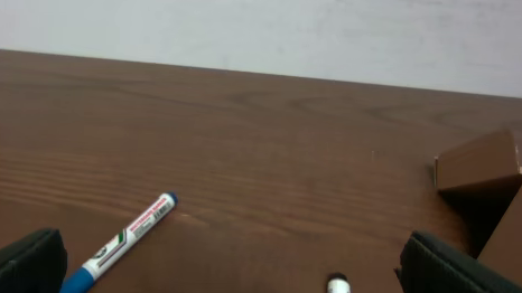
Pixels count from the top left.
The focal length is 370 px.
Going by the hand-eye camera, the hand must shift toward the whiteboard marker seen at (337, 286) down.
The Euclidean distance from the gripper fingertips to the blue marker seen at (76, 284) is 8.2 inches.
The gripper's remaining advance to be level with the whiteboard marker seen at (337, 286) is 4.3 inches.
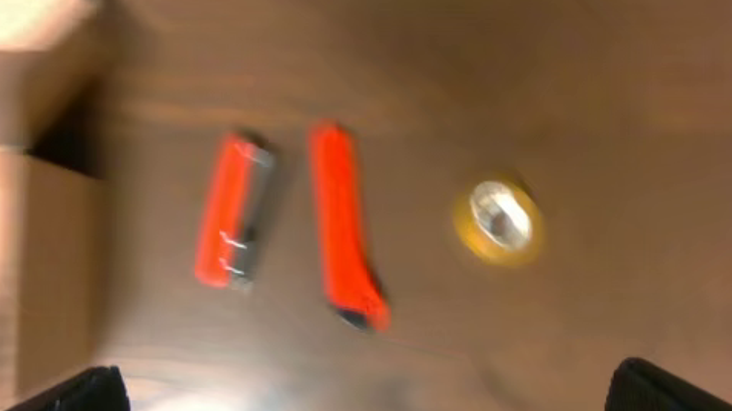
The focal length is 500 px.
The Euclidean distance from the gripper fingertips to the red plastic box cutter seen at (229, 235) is 11.0 inches.
